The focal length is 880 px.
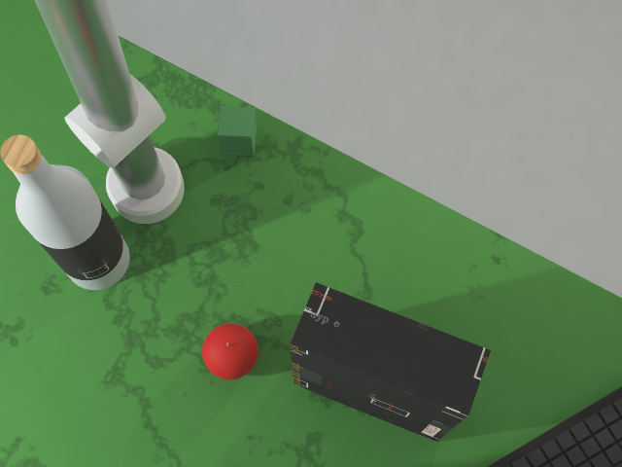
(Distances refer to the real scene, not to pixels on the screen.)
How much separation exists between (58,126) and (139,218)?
173 mm

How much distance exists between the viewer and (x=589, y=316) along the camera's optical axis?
1.02m

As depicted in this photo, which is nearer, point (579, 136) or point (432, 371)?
point (432, 371)

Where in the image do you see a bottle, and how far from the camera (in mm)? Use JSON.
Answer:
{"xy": [66, 217], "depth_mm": 838}

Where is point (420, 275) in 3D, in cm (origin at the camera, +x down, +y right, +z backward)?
(4.9, 12.8, -103.2)

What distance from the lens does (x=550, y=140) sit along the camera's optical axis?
2125mm

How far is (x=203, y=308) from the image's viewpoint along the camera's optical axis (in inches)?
40.09

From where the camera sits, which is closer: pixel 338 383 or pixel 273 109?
pixel 338 383

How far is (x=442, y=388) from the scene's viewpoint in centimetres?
78.0

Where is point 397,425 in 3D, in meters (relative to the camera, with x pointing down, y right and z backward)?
(0.211, 0.096, -0.969)

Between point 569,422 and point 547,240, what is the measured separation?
1.12 metres

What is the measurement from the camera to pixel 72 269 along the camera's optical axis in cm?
94.9

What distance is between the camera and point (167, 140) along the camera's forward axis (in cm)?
109.0

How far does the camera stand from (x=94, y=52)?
0.71 m

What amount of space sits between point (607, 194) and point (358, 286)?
1242 millimetres

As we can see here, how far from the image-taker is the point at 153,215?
1.03 m

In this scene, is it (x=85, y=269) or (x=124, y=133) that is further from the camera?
(x=85, y=269)

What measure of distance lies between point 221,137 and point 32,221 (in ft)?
0.90
